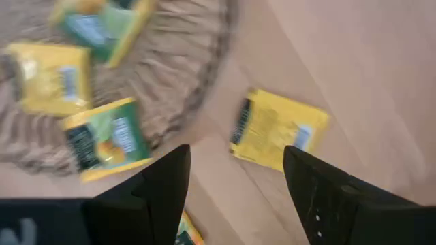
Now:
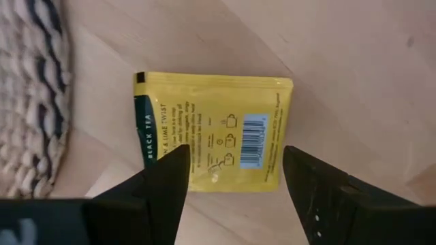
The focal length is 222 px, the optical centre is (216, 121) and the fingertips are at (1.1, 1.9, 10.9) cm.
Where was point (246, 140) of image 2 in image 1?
[297, 139]
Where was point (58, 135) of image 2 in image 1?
[195, 107]
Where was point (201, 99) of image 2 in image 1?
[280, 110]
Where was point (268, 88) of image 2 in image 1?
[315, 114]
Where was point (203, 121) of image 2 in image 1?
[276, 122]
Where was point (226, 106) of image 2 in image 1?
[291, 117]
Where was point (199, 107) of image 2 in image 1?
[277, 113]
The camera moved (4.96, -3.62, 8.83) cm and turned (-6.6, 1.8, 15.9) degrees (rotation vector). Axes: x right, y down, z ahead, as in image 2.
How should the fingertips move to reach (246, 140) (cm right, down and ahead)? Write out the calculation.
Match in image 1: (297, 139)
Lens distortion: small
Corrected for the turn = (297, 139) rotated by (6.6, -1.8, -15.9) degrees = (288, 92)
Disparity in y = 92 - 140 = -48 px
Pixels from centre = 92 - 121 = -29 px
Depth = (focal length · move down - pixels from centre · move ahead) / disparity = (222 · (-3.62) - (-29) · 8.83) / (-48) = (-803.64 - (-256.07)) / (-48) = -547.57 / (-48) = 11.4 cm
Right of the camera = (x - centre x) · depth / focal length = (246 - 216) · 11.4 / 222 = 1.5 cm
Down from the camera = (y - centre y) · depth / focal length = (140 - 121) · 11.4 / 222 = 1.0 cm
Offset = (right, down, depth) - fingertips = (1.5, 1.0, 11.4) - (1.1, 1.9, 10.9) = (0.4, -0.9, 0.5) cm
If I closed now, would that point be between the fingertips? maybe
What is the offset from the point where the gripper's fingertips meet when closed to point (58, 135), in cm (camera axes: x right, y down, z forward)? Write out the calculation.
Match in image 1: (195, 107)
Lens distortion: small
Corrected for the turn = (195, 107) rotated by (6.6, -1.8, -15.9) degrees = (181, 89)
Disparity in x = 181 - 58 = 123 px
Pixels from centre = 181 - 216 = -35 px
Depth = (focal length · move right - pixels from centre · move ahead) / disparity = (222 · 4.96 - (-35) · 8.83) / 123 = (1101.12 - (-309.05)) / 123 = 1410.17 / 123 = 11.5 cm
Right of the camera = (x - centre x) · depth / focal length = (58 - 216) · 11.5 / 222 = -8.2 cm
Down from the camera = (y - centre y) · depth / focal length = (135 - 121) · 11.5 / 222 = 0.7 cm
Offset = (right, down, depth) - fingertips = (-8.2, 0.7, 11.5) - (1.1, 1.9, 10.9) = (-9.3, -1.2, 0.6) cm
If I closed now, would that point be between the fingertips? no
